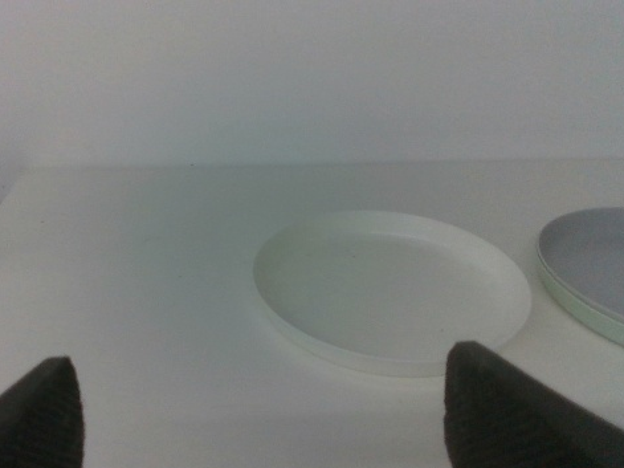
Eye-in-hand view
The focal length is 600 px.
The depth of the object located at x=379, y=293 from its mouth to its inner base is 15 mm.
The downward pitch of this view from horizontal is 28°.
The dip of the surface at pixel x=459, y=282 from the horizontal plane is 2°.
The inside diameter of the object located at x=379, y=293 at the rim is 173 mm.
